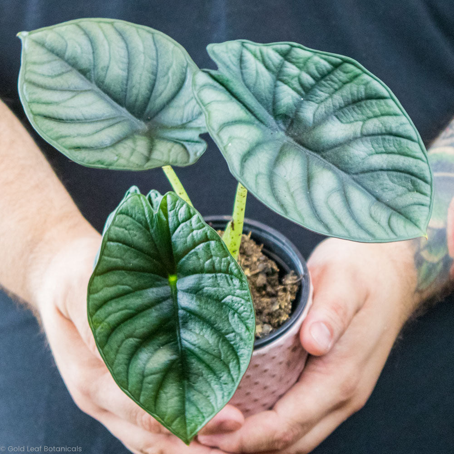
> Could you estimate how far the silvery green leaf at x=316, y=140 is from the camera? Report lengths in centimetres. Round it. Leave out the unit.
36
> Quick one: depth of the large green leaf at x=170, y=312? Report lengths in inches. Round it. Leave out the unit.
14
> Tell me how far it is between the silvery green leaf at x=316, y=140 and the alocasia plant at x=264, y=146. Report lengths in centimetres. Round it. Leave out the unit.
3
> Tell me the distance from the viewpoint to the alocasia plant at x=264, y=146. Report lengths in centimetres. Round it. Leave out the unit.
35
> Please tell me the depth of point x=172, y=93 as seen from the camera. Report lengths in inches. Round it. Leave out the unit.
16
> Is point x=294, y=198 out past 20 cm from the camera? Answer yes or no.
yes
